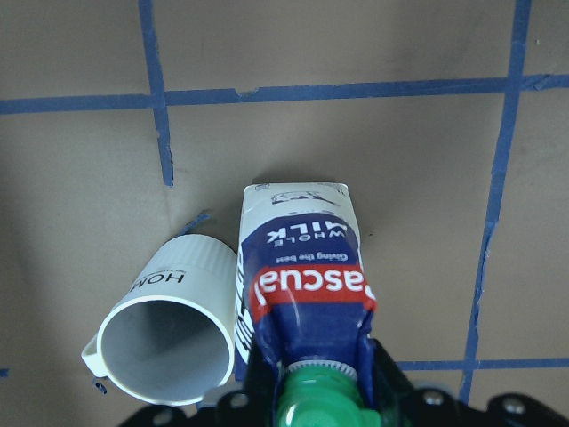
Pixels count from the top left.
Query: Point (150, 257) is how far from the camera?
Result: About 13.2 in from the camera.
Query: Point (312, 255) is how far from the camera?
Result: About 6.5 in from the camera.
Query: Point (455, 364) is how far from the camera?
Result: About 14.5 in from the camera.
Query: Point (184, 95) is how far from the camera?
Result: About 11.4 in from the camera.
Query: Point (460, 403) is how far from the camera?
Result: About 4.4 in from the camera.
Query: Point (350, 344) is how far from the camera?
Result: About 5.6 in from the camera.
